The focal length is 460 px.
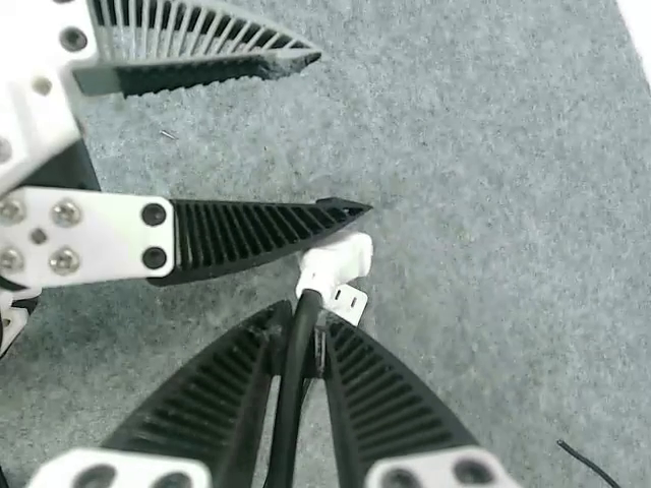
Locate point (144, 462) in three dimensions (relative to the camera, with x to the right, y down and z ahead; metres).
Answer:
(-0.030, 0.035, 0.073)

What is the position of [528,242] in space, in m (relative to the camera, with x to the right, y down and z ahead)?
(0.146, -0.001, 0.346)

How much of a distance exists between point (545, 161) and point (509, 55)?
8.5 centimetres

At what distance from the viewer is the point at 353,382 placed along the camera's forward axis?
0.102 m

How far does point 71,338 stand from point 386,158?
23.5 centimetres

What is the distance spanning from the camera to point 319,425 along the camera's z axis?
31.1 centimetres

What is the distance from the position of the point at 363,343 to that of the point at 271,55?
103mm

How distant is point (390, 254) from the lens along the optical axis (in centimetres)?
32.8

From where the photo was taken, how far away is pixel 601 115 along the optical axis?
1.190 ft

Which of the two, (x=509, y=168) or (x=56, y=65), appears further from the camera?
(x=509, y=168)

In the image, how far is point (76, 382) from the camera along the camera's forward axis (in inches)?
10.98

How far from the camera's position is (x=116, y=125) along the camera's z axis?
0.294 m

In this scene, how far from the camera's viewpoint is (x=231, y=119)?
0.310 metres

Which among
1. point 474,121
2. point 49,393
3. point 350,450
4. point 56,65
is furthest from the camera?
point 474,121

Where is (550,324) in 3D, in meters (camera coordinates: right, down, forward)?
(0.163, 0.061, 0.348)

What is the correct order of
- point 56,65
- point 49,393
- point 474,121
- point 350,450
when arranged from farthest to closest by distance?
point 474,121 → point 49,393 → point 56,65 → point 350,450

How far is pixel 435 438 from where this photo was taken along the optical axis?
0.276ft

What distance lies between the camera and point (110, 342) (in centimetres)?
28.5

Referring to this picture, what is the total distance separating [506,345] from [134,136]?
297 millimetres

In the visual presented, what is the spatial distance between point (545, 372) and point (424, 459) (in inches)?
12.27

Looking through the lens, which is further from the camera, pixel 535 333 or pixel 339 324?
pixel 535 333

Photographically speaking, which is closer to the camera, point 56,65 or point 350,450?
point 350,450
